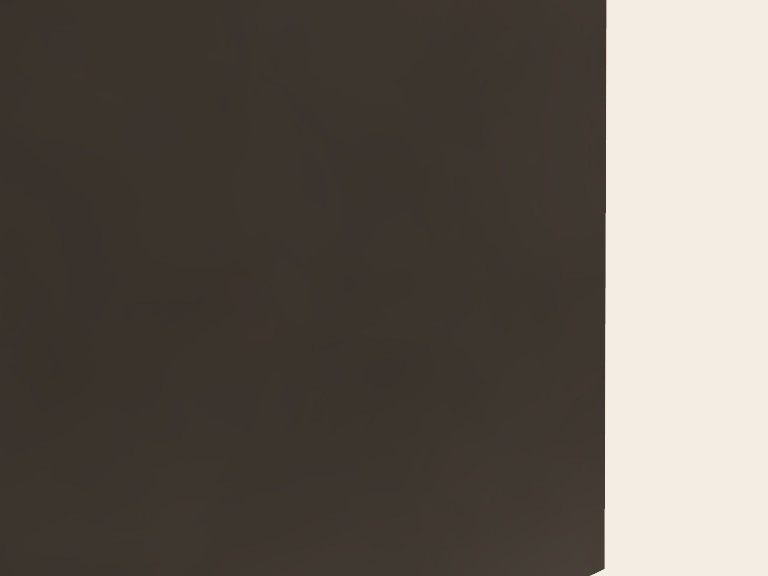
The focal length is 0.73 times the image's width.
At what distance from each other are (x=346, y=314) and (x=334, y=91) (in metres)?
0.409

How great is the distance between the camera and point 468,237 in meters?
1.183

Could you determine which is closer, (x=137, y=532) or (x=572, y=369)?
(x=137, y=532)

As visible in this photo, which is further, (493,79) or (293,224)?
(493,79)

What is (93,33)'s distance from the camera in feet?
2.735

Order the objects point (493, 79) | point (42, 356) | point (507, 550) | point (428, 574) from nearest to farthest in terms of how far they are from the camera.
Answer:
point (42, 356), point (493, 79), point (428, 574), point (507, 550)

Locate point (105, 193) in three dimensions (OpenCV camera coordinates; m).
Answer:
(-0.428, -0.145, 0.865)

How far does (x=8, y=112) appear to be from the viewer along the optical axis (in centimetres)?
79.8

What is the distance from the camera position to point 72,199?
33.32 inches

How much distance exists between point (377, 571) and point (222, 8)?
3.630ft

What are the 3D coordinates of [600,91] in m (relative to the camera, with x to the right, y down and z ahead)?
(0.501, -0.455, 1.303)

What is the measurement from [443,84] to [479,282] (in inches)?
16.21

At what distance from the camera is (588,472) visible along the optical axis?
143.7cm

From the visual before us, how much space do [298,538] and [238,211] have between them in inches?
24.85

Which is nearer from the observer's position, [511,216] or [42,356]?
[42,356]

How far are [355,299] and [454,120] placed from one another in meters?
0.413

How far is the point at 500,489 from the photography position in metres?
1.307

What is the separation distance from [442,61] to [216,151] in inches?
18.95

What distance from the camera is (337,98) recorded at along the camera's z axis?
1017 millimetres

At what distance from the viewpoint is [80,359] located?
2.876 ft

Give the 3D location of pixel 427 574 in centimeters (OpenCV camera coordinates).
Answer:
(9.6, 63.0, 123.8)

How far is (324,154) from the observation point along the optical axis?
1018mm

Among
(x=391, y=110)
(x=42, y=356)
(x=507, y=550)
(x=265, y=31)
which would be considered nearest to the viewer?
(x=42, y=356)
